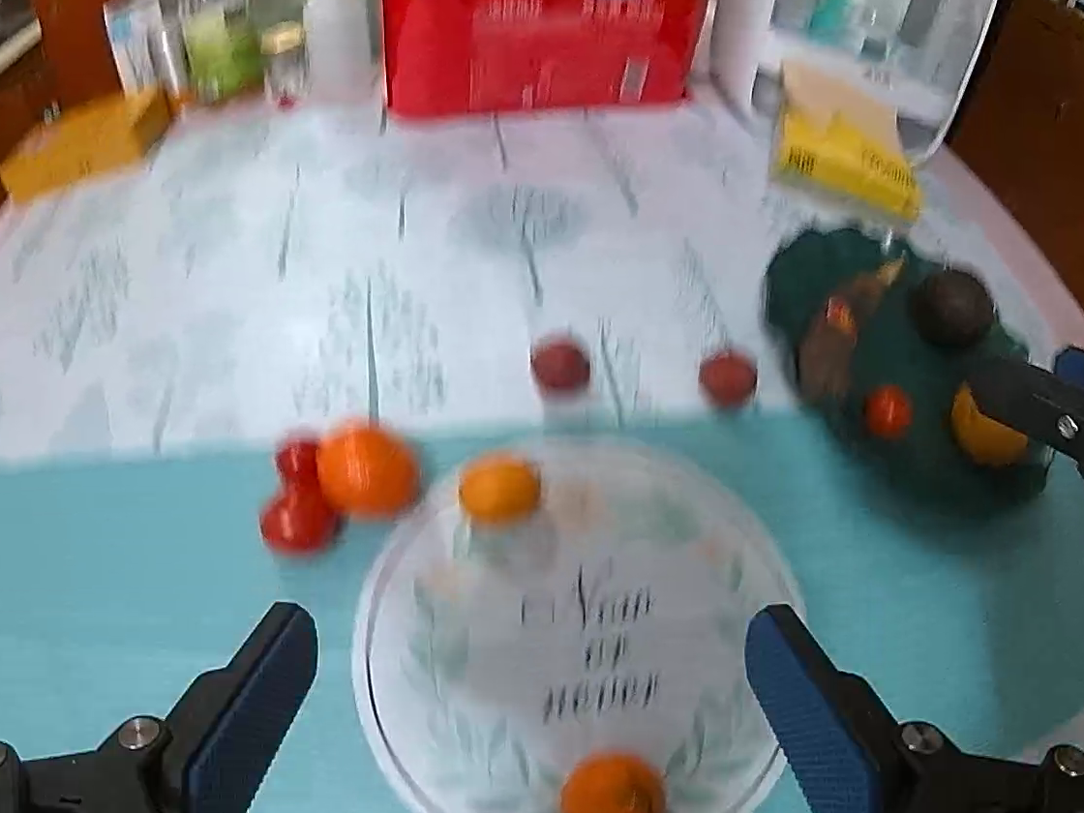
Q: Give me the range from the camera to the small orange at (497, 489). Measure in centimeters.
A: 25 centimeters
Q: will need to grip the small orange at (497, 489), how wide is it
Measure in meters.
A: 0.04 meters
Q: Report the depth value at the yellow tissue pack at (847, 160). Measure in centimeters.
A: 39 centimeters
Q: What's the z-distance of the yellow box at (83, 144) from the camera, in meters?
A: 0.40 meters
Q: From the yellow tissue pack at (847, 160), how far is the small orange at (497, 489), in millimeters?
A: 398 millimeters
